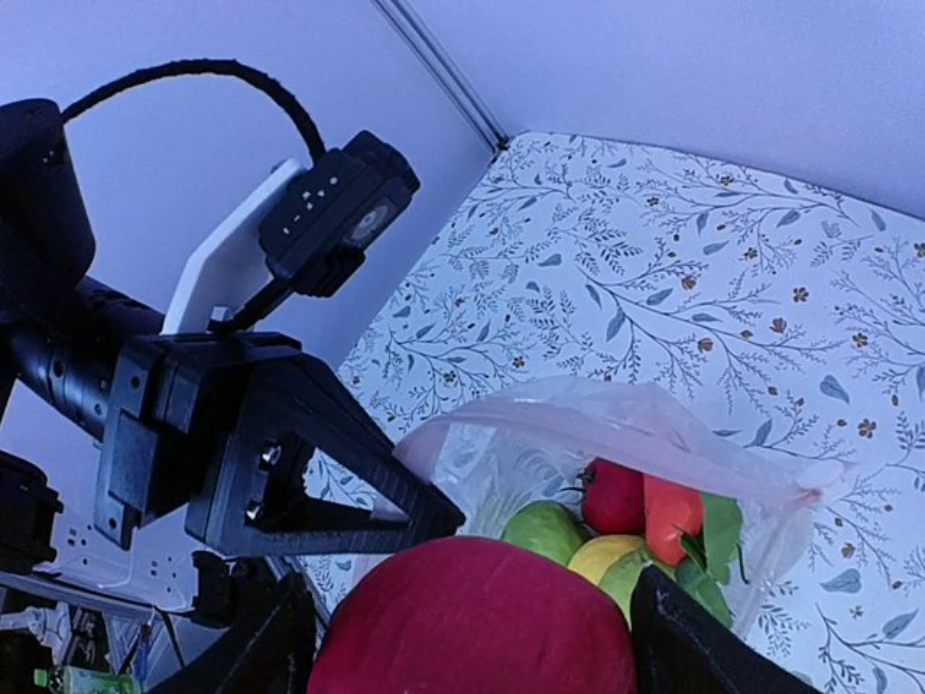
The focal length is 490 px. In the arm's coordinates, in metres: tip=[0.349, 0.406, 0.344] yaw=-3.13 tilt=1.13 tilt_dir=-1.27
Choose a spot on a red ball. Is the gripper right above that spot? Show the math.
Red ball: pixel (467, 615)
Spot straight below the gripper: (471, 596)
Error right in the image ~ 0.006 m
Error up in the image ~ -0.004 m
Image right, in the arm's axes = (cos(yaw), sin(yaw)) = (cos(-3.13), sin(-3.13)) = (-1.000, -0.012)
Image up, in the arm's axes = (-sin(yaw), cos(yaw)) = (0.012, -1.000)
Move = error right * image right + error up * image up = 0.006 * (-1.000, -0.012) + (-0.004) * (0.012, -1.000) = (-0.006, 0.004) m
New position = tip + move = (0.349, 0.406) + (-0.006, 0.004) = (0.343, 0.410) m
Length of the move = sqrt((-0.006)**2 + 0.004**2) = 0.007 m
Lined up (within 0.02 m)? 0.007 < 0.02, so yes
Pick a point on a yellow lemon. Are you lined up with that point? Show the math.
Yellow lemon: pixel (601, 553)
Spot straight below the gripper: (471, 596)
Error right in the image ~ -0.046 m (as if seen from straight overhead; perspective puts the point's pixel right of the landing spot)
Error up in the image ~ 0.050 m
Image right, in the arm's axes = (cos(yaw), sin(yaw)) = (cos(-3.13), sin(-3.13)) = (-1.000, -0.012)
Image up, in the arm's axes = (-sin(yaw), cos(yaw)) = (0.012, -1.000)
Move = error right * image right + error up * image up = -0.046 * (-1.000, -0.012) + 0.050 * (0.012, -1.000) = (0.047, -0.049) m
New position = tip + move = (0.349, 0.406) + (0.047, -0.049) = (0.396, 0.357) m
Length of the move = sqrt(0.047**2 + (-0.049)**2) = 0.068 m
Lined up (within 0.02 m)? 0.068 >= 0.02, so no
